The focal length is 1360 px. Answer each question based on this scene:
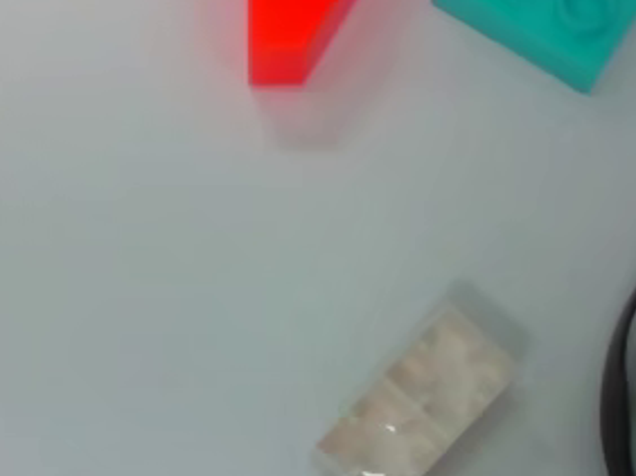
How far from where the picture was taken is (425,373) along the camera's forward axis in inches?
8.65

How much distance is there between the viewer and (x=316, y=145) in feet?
0.773

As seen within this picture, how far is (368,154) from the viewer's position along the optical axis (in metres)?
0.236

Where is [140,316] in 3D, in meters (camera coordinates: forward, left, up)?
(0.225, 0.029, -0.013)

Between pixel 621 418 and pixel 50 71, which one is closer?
pixel 621 418

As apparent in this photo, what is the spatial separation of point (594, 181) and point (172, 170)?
2.84 inches

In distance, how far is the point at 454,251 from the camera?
0.231 metres

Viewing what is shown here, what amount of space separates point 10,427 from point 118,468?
19 mm

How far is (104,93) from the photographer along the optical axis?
0.237 meters

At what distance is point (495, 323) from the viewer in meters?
0.228

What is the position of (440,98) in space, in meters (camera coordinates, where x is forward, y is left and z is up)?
(0.239, -0.021, 0.024)

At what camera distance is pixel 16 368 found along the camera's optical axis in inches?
8.73

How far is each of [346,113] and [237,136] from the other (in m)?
0.019

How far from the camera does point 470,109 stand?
23.9cm

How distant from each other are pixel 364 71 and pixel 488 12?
0.077 ft

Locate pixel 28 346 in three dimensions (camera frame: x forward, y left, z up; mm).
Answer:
(223, 48, -18)

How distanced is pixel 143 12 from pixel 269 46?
0.086ft

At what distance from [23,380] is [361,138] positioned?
7.0 centimetres

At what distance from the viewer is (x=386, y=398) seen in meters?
0.218
